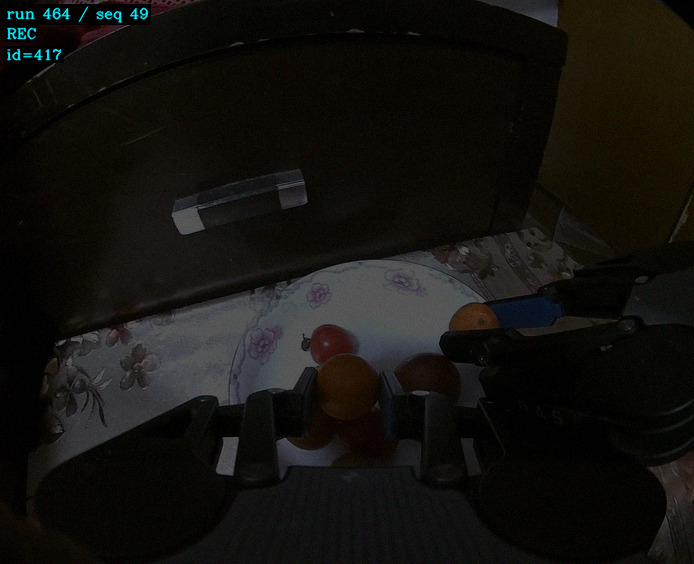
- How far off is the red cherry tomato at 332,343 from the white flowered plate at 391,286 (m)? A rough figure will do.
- 0.07 metres
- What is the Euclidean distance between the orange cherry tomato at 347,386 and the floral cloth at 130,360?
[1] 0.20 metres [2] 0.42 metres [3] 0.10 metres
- 1
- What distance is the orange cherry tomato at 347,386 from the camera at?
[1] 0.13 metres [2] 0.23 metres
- 1
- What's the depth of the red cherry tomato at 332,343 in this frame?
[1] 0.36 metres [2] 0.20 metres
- 2
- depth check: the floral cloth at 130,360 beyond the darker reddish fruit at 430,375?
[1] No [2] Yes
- 2
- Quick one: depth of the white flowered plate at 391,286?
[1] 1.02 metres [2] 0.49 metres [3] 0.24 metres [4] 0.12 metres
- 3
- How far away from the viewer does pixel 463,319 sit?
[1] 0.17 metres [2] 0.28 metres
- 1
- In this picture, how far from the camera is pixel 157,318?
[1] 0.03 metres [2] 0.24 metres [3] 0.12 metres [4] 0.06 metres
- 2
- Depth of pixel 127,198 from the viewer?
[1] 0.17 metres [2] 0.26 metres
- 1
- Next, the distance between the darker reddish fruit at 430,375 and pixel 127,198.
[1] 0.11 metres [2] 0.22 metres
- 2
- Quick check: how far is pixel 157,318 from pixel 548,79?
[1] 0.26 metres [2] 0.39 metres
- 2
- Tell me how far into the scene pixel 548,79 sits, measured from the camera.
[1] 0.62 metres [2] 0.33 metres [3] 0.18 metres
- 3
